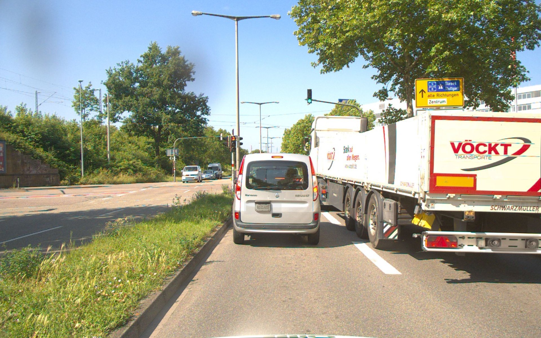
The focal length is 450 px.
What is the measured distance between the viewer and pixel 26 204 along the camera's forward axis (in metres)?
24.2

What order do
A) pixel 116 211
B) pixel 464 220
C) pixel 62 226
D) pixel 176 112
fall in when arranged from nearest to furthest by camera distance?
pixel 464 220 < pixel 62 226 < pixel 116 211 < pixel 176 112

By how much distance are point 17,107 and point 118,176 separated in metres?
12.7

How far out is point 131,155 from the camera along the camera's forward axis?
55.0m

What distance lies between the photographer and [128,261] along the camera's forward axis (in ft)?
19.1

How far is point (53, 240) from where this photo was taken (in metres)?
10.4

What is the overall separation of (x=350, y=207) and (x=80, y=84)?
42878mm

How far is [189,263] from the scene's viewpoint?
22.0ft

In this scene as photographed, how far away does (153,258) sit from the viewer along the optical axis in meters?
6.19

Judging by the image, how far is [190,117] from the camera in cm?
7655

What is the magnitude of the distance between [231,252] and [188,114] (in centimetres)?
7192

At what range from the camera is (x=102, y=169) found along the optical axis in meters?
50.5

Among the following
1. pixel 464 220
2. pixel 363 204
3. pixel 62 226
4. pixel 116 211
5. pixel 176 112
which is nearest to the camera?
pixel 464 220

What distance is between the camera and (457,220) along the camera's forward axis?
351 inches

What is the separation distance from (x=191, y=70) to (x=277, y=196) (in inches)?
2783

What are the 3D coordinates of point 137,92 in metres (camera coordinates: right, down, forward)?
(-23.12, -11.79, 76.45)

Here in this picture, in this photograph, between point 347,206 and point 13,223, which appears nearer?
point 347,206

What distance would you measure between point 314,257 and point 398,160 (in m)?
2.29

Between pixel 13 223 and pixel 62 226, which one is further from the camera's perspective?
pixel 13 223

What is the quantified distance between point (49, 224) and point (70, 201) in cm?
1176

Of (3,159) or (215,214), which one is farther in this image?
(3,159)

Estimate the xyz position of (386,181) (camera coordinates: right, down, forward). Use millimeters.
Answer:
(1939, 257, 7887)

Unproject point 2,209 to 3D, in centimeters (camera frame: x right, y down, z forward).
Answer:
(-1284, 194, 2142)
